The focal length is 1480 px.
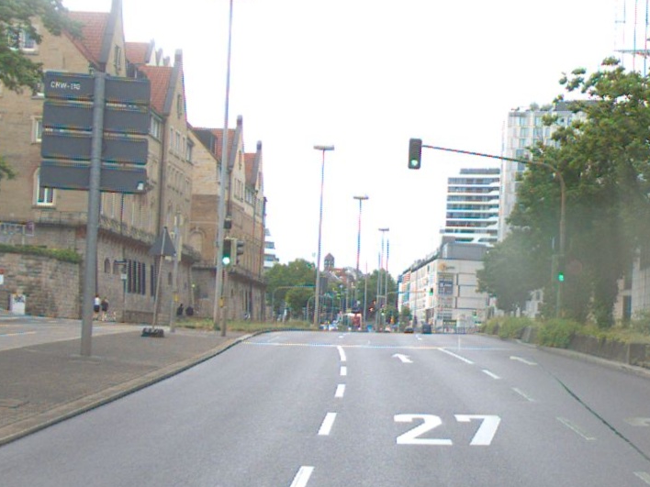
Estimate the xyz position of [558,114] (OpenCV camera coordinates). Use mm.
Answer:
(7132, -3770, 44896)

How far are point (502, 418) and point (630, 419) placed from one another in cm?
168

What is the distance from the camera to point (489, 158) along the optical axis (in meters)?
49.5

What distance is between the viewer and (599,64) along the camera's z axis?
140 feet

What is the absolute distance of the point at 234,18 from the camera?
179 ft

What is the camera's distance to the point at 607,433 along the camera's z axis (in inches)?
659

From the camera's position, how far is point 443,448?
14848mm

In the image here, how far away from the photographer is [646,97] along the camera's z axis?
4094 cm

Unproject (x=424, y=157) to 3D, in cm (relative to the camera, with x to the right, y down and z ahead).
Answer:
(331, -275, 4928)

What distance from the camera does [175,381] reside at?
24949mm

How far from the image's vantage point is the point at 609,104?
137 feet

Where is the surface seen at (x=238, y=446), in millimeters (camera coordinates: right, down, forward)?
(-863, 1939, 15020)

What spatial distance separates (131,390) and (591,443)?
8.58 m

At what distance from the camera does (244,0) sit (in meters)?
55.2

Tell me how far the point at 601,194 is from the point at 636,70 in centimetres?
1219
